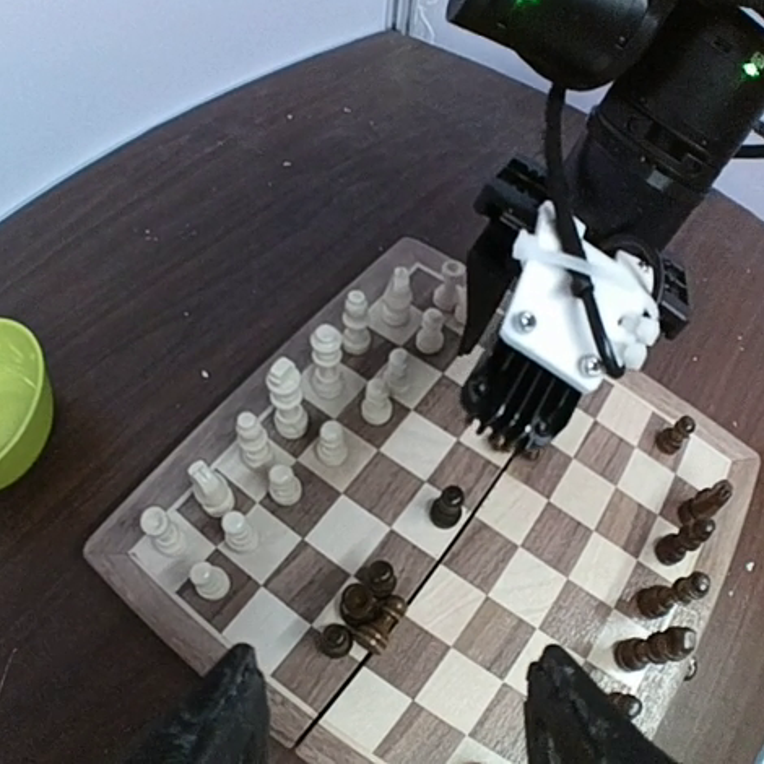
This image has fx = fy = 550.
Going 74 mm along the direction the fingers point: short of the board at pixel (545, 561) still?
yes

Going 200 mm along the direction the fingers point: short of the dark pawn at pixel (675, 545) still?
no

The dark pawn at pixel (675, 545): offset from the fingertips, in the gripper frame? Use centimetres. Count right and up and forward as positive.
14.2, -8.8, 13.1

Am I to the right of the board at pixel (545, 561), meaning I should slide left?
no

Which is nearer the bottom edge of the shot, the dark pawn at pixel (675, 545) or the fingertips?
the fingertips

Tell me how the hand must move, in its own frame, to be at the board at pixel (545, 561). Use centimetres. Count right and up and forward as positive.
7.4, -9.7, 13.7

